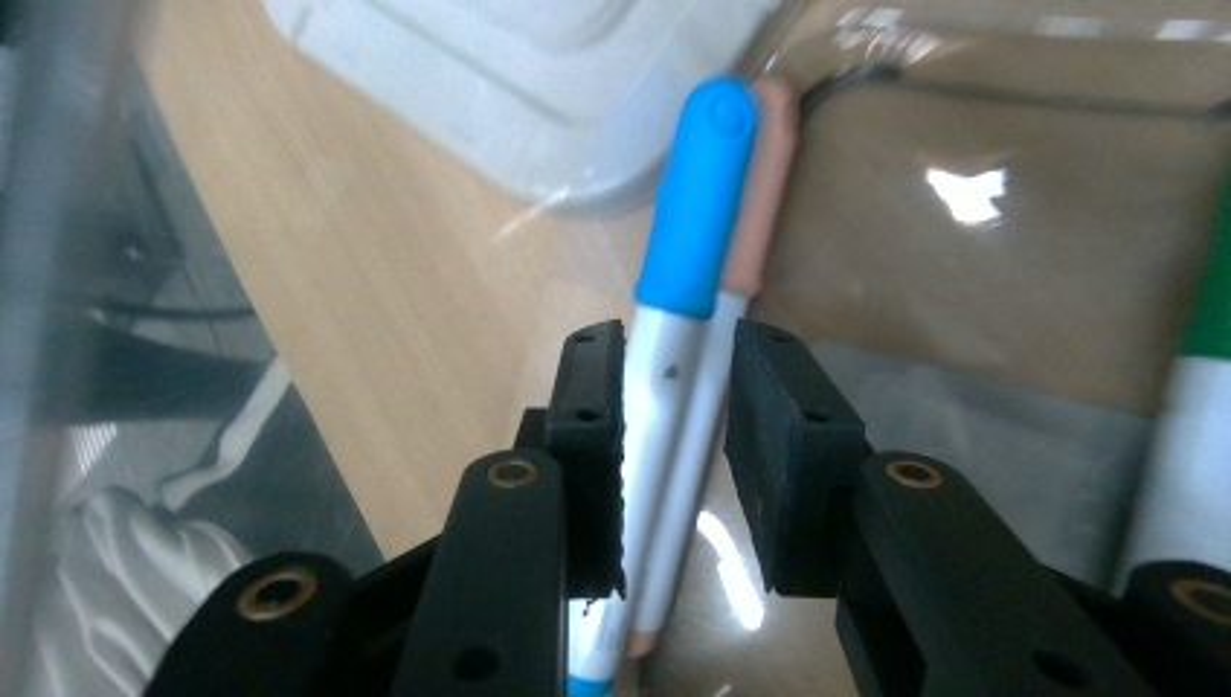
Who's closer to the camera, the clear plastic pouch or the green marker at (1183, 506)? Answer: The green marker
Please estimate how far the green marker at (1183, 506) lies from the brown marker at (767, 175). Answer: Around 9.6 centimetres
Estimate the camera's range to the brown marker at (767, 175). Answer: Around 13.7 centimetres
